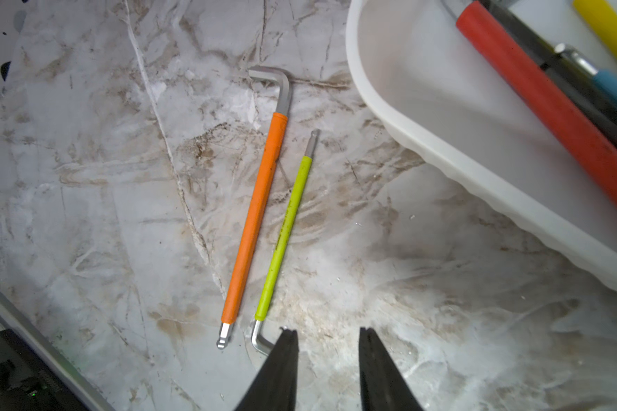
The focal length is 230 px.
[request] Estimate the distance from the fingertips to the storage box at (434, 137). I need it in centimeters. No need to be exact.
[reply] It measures 9 cm.
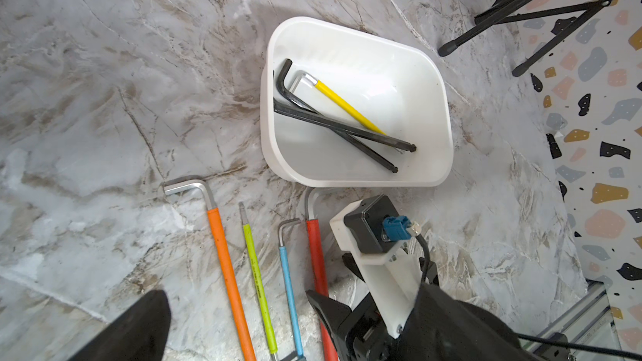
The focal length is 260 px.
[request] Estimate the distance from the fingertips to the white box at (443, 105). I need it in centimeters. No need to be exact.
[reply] It measures 32 cm.
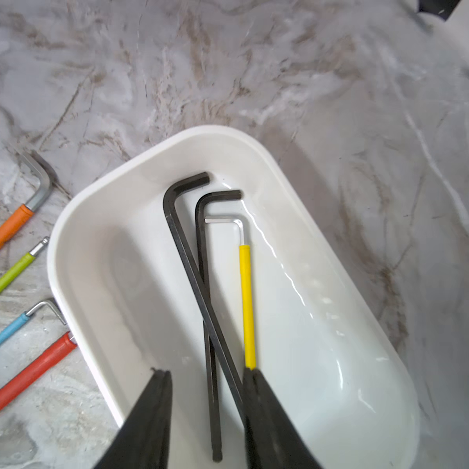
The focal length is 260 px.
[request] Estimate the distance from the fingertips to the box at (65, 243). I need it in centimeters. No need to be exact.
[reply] It measures 13 cm.
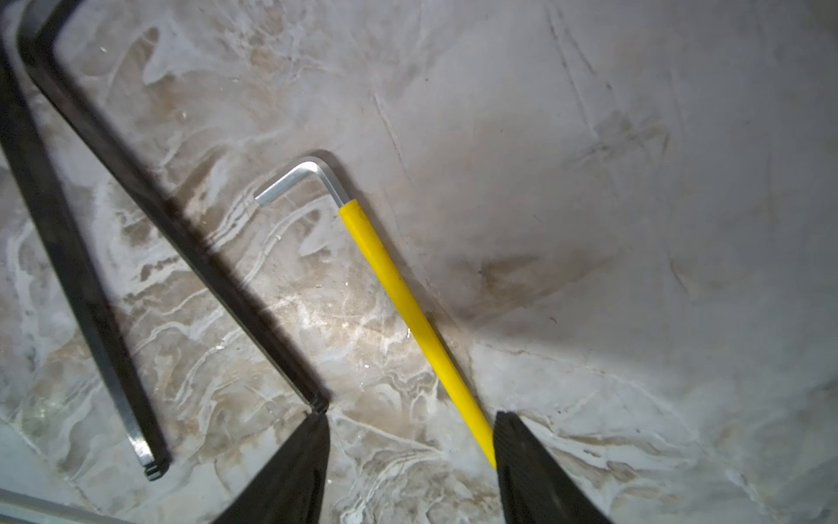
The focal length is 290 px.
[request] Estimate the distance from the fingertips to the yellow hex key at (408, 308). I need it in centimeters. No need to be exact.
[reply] It measures 5 cm.
